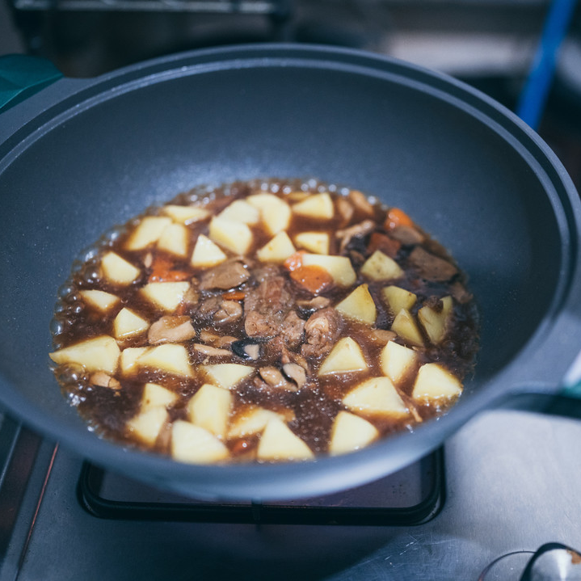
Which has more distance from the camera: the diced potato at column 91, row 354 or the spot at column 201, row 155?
spot at column 201, row 155
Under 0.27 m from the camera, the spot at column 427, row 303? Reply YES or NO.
NO.
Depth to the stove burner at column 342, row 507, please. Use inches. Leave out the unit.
15.9
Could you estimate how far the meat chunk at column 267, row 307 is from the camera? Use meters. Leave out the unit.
0.455
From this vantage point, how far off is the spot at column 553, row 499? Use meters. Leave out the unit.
0.421
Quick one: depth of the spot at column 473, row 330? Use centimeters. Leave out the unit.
45.1
